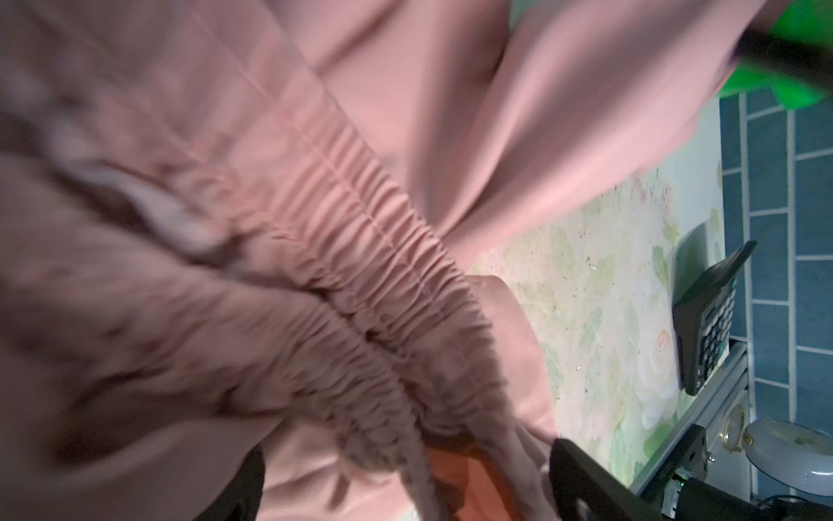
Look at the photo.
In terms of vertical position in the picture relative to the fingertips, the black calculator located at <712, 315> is further up.
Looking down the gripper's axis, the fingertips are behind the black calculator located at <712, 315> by 0.208 m.
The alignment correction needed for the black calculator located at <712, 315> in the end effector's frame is 0.344 m right and 0.088 m down.
